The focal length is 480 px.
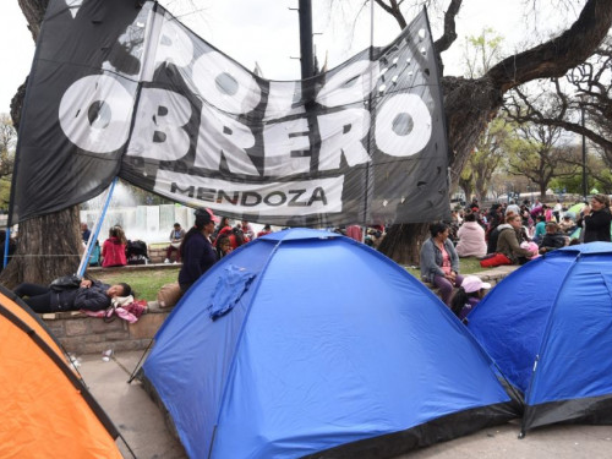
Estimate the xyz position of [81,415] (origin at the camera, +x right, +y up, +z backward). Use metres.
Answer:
(-1.36, -1.13, -2.78)

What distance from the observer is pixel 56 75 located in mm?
3968

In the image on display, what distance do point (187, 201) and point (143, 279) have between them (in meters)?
5.27

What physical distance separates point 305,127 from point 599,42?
7.56 metres

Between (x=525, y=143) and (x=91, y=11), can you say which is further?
(x=525, y=143)

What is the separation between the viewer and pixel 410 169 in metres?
4.94

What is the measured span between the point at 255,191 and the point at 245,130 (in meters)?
0.61

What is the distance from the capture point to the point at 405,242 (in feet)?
34.1

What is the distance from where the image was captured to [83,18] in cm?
408

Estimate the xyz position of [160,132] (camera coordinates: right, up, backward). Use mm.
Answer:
(-1370, 914, -4422)

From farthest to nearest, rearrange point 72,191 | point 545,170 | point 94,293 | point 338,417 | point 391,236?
point 545,170 → point 391,236 → point 94,293 → point 72,191 → point 338,417

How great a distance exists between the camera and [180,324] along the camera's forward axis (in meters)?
4.33

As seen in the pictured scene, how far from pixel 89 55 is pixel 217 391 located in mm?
3094

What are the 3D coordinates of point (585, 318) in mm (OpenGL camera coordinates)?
(2201, -710, -4114)

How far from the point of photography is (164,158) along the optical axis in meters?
4.39

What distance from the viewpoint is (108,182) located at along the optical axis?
4.16m

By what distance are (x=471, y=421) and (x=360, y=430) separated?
3.34 feet

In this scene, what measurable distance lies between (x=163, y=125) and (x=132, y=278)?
564 centimetres

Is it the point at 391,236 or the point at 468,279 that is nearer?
the point at 468,279

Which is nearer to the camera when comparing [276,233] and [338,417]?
[338,417]

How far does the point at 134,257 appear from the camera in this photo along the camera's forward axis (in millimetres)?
12021

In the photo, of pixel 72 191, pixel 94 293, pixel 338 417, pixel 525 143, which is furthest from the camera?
pixel 525 143

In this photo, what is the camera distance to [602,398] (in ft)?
13.0
